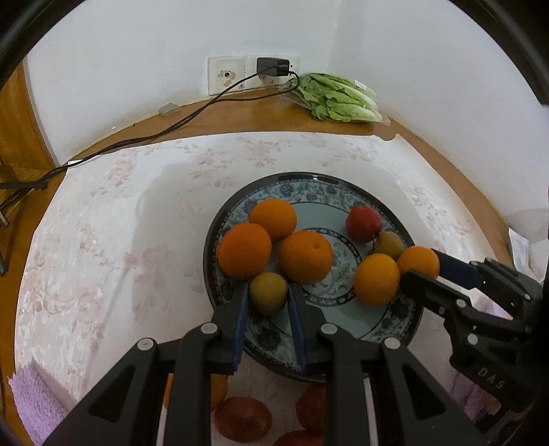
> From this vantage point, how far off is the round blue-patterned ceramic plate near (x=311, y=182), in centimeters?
19.4 cm
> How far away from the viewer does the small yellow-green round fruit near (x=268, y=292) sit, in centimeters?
11.1 cm
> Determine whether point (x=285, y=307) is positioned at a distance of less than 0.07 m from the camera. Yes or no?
No
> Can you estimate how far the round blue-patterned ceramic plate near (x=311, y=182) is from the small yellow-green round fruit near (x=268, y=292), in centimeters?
12.3 cm
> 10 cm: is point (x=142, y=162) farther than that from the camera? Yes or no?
Yes
